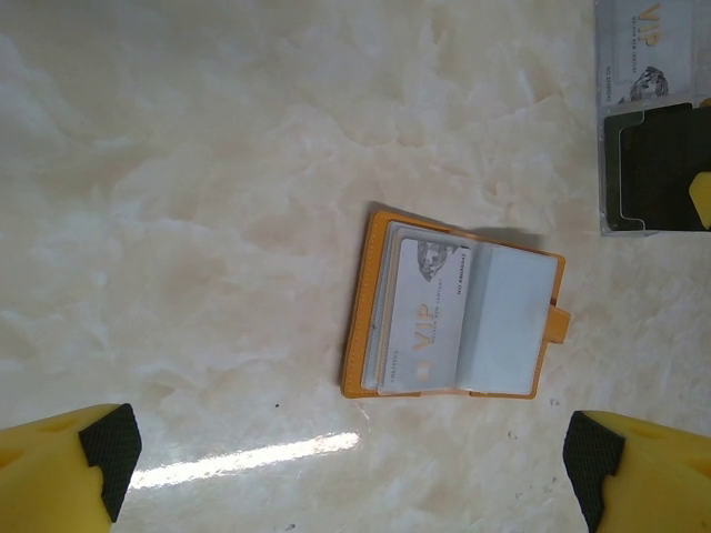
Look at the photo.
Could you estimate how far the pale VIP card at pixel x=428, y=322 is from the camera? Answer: ~0.256 m
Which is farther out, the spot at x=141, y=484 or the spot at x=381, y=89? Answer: The spot at x=381, y=89
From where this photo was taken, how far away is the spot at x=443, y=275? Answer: ~0.258 m
